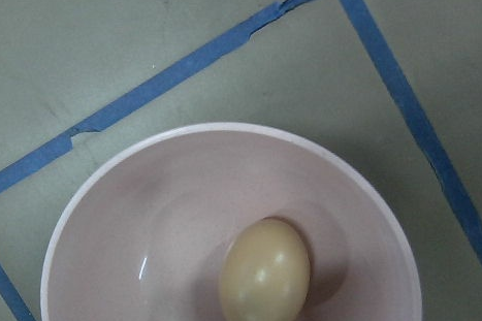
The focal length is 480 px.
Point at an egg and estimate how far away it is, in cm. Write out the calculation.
Position in the image: (265, 274)
Edge pixels: (224, 266), (306, 293)
Apparent span = √((306 − 224)² + (293 − 266)²) = 86 px
True span ≈ 4.0 cm
Distance = focal length × true span / apparent span = 480 × 4.0 / 86 = 22.3 cm
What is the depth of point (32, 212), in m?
0.26
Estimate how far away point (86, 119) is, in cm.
25.1
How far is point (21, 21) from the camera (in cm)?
24.6
